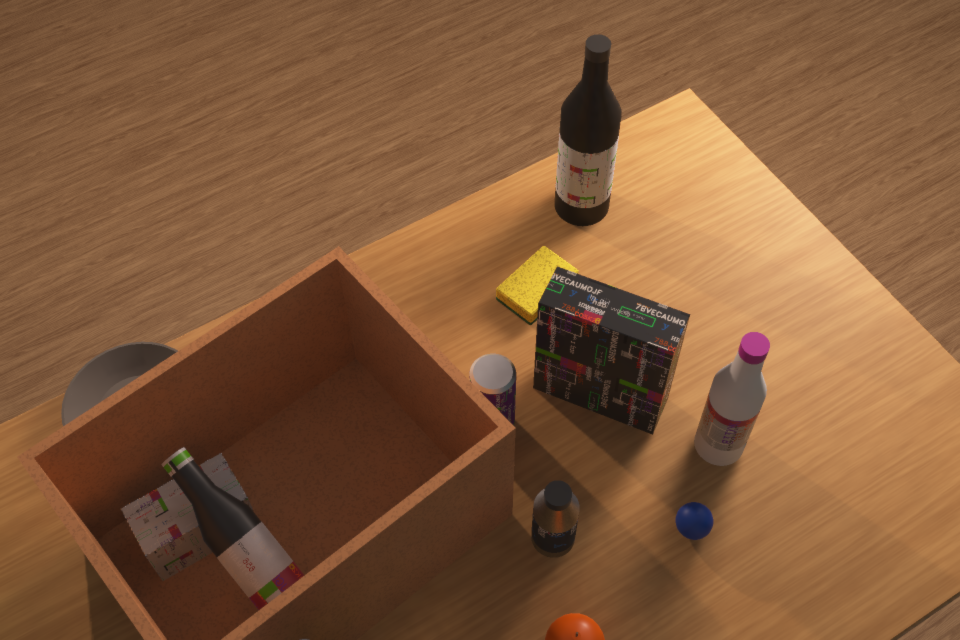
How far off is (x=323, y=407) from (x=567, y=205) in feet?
1.397

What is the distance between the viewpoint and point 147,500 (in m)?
1.275

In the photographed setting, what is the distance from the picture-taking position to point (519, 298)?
1.482 meters

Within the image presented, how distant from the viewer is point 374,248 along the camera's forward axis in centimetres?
156.0

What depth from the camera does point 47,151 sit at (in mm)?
2678

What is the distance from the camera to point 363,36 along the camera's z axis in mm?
2871

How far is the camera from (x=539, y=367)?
4.564ft

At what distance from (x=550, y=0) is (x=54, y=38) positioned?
4.096ft

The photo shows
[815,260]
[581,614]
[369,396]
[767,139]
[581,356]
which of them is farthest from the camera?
[767,139]

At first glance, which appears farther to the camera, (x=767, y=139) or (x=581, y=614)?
(x=767, y=139)

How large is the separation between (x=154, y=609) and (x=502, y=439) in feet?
1.494

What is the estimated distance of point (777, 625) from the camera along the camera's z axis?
127.6cm

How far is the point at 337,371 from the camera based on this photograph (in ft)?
4.767

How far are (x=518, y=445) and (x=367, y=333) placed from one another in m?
0.229

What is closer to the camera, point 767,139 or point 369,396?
point 369,396

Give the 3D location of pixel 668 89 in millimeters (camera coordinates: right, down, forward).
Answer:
(452, -553, 2765)

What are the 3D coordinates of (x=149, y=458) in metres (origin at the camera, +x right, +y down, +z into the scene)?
(-0.371, 0.156, 1.295)
